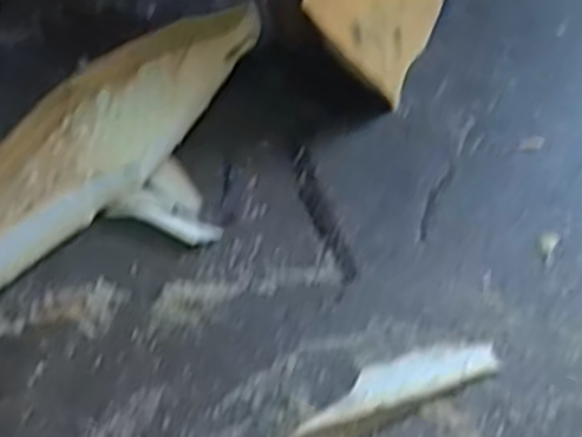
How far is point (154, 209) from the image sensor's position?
726 mm

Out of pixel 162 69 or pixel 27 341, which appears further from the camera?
pixel 162 69

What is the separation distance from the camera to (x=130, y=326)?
67.3 cm

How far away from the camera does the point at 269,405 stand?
0.64 meters

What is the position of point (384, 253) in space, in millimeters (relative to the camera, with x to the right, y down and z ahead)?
(78, 29, 726)

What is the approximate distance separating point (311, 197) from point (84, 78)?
0.23 m

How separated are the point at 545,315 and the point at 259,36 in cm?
35.4

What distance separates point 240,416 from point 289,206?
0.19 meters

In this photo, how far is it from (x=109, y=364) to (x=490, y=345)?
294 mm

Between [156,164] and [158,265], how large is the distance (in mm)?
92

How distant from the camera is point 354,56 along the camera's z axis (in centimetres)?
74.1

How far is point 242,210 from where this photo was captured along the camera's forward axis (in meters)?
0.74

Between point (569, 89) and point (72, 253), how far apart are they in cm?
49.4

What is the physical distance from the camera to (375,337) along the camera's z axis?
0.68 meters

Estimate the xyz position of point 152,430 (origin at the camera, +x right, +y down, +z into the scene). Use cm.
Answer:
(-9.9, 15.3, 62.9)

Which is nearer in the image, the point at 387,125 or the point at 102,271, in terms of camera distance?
the point at 102,271

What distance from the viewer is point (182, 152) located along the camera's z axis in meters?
0.76

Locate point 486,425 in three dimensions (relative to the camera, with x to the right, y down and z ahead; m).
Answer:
(0.145, 0.153, 0.644)

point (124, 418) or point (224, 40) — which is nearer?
point (124, 418)

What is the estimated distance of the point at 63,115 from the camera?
74.7 cm

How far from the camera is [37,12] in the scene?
2.775 feet
